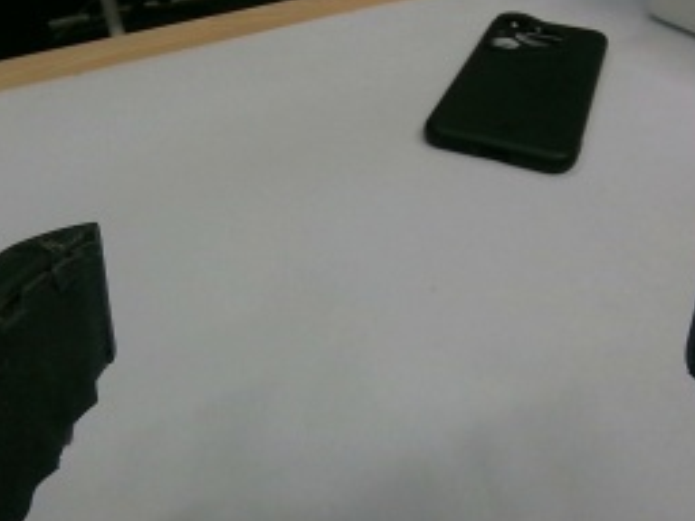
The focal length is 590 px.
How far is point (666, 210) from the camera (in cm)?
26.7
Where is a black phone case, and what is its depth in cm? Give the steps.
Location: (511, 112)
Endpoints: (459, 73), (591, 108)
Span in the image = sqrt((591 - 459)^2 + (108 - 73)^2) = 137 px
Actual span: about 7.5 cm
Depth = focal length * actual span / span in the image = 590 * 7.5 / 137 = 32.3 cm
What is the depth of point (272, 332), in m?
0.216
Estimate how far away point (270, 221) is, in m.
0.264
